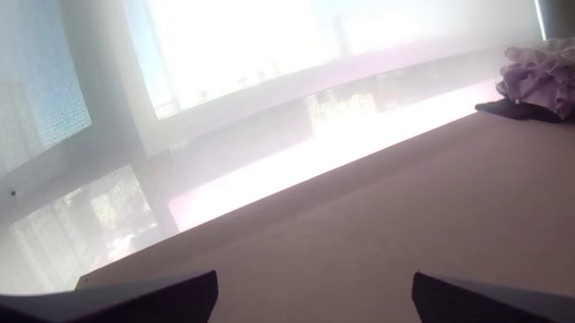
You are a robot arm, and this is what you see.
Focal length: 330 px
The spot at pixel (327, 174) has a depth from the camera of 21.4 inches.
The spot at pixel (516, 44) lies at roughly 34.2 inches from the camera.
Looking through the camera, the spot at pixel (233, 122) is about 26.3 inches away.
The distance from the camera to the spot at pixel (497, 22) minus the distance to the spot at pixel (469, 154) comes out to 14.7 inches.
In camera coordinates, the spot at pixel (79, 44) has a depth of 21.4 inches.
From the lens, the spot at pixel (516, 63) is about 22.3 inches away.
